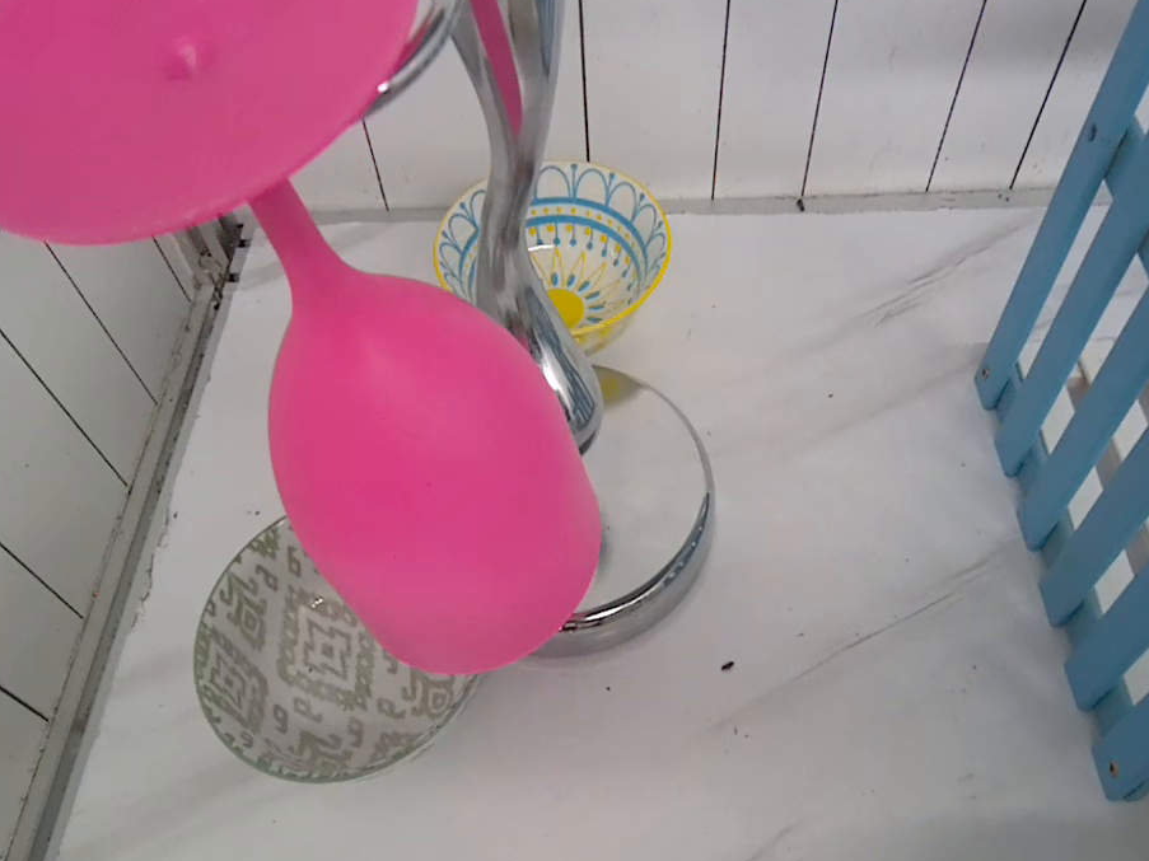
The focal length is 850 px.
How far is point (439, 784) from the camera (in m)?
0.353
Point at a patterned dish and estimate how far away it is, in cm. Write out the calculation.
Position in the image: (318, 707)
Endpoints: (210, 595), (406, 757)
Span in pixels = √((406 - 210)² + (757 - 595)²) = 254 px
True span ≈ 9.9 cm
Depth = focal length · true span / span in pixels = 850 · 9.9 / 254 = 33.1 cm
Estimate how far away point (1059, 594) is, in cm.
36.8
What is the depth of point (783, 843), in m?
0.335
